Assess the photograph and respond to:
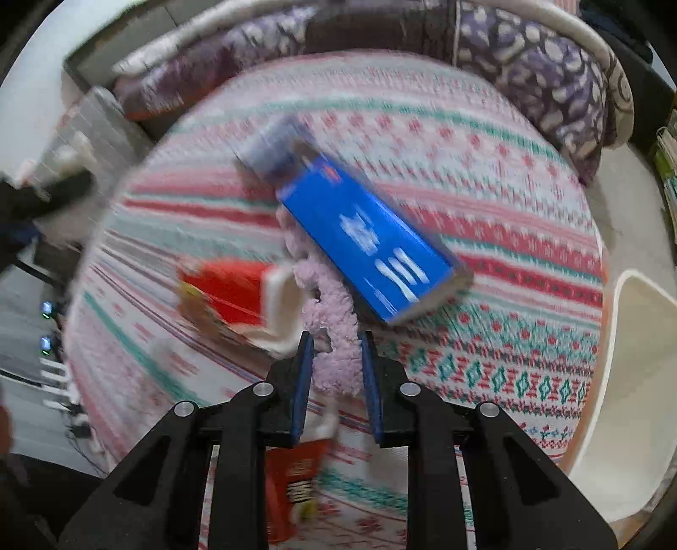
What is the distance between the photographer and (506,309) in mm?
142

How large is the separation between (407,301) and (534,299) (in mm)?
102

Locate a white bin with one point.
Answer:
[635, 381]

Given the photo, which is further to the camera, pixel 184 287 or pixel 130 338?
pixel 130 338

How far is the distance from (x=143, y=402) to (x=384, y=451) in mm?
222

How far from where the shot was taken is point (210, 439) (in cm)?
6.2

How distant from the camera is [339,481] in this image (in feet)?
0.416

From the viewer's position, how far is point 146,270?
23.3cm

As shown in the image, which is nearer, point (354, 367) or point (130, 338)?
point (354, 367)

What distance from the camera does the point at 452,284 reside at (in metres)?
0.137

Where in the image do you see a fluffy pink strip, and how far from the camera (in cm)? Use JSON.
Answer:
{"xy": [334, 330], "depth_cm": 13.0}

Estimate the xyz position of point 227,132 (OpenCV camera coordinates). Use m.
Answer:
(-0.146, -0.190, 0.282)

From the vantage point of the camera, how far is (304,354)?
10.1 centimetres

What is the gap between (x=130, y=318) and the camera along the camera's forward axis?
0.216 m

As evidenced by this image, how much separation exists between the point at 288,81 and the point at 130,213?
30.4 centimetres

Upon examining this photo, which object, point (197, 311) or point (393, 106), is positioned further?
point (393, 106)

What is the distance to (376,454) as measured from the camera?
130mm

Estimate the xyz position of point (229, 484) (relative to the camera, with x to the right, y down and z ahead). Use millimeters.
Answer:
(-25, 47, 41)

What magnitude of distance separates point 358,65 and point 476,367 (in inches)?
15.39

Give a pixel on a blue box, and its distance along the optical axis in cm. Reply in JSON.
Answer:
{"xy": [368, 241], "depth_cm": 13.0}
